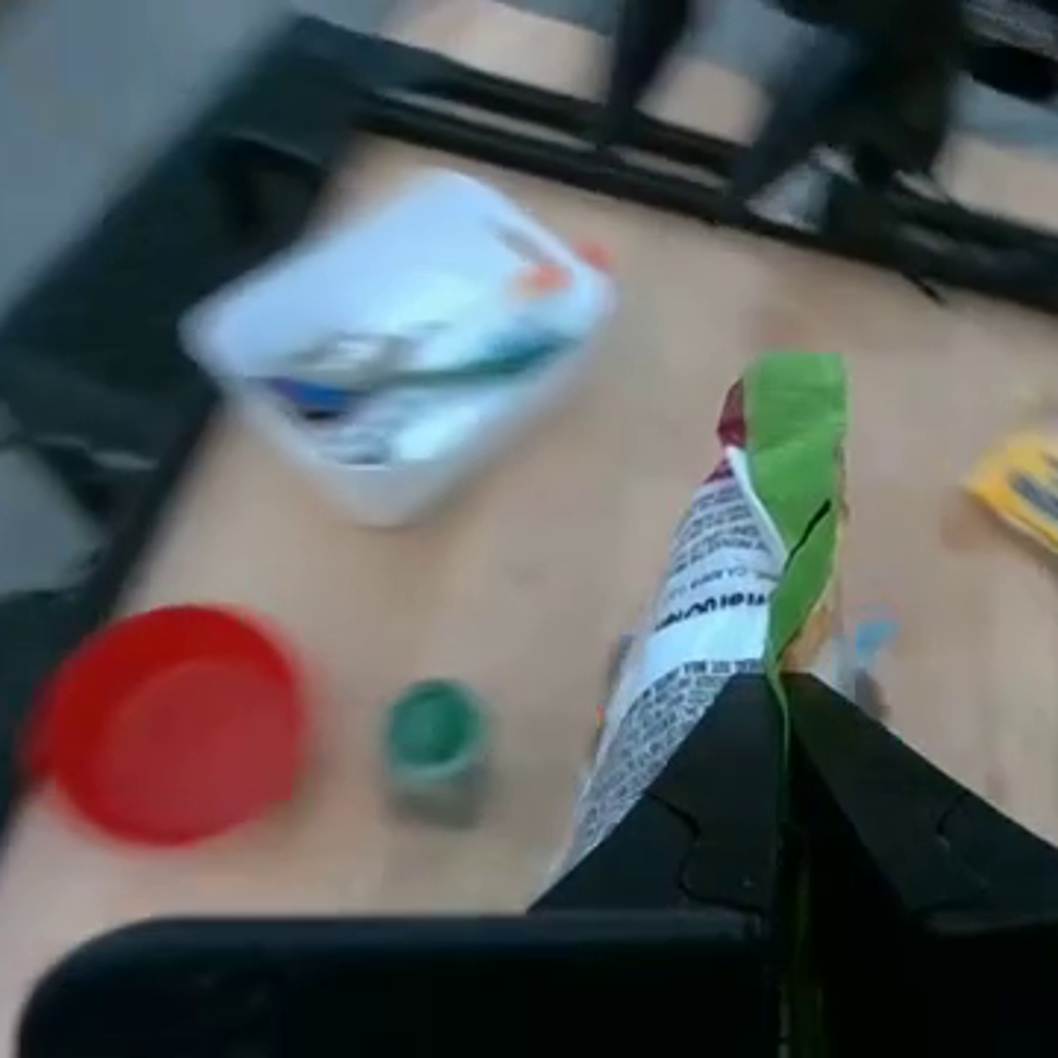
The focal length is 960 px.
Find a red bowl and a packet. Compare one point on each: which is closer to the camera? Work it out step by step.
Red bowl: at (168, 736), depth: about 47.6 cm
Packet: at (742, 615), depth: about 10.9 cm
Depths: 10.9 < 47.6
Closer: packet
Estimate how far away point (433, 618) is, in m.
0.532
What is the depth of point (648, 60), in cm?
27.9
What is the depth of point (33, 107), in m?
1.593
